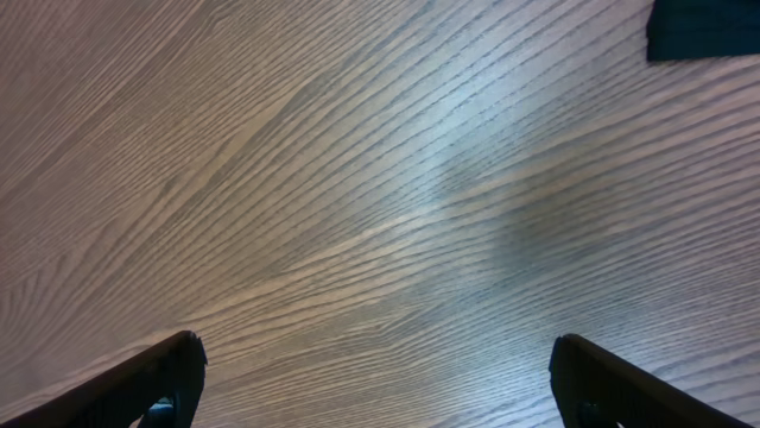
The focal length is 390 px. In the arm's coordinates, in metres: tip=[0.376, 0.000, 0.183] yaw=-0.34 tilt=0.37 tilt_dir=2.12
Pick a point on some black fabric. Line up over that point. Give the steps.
Black fabric: pixel (697, 29)
Going straight down, the gripper lands at: (455, 210)
Offset right in the image ≈ 0.128 m
Offset up in the image ≈ 0.111 m
Image right, in the arm's axes = (cos(yaw), sin(yaw)) = (cos(-0.34), sin(-0.34)) = (0.943, -0.333)
Image up, in the arm's axes = (-sin(yaw), cos(yaw)) = (0.333, 0.943)
Move = offset right × image right + offset up × image up = 0.128 × (0.943, -0.333) + 0.111 × (0.333, 0.943) = (0.158, 0.062) m
Goal = tip + move = (0.376, 0.000) + (0.158, 0.062) = (0.534, 0.062) m
Distance to move = √(0.158² + 0.062²) = 0.170 m
Lined up before moving (within 0.02 m)? 0.170 ≥ 0.02, so no
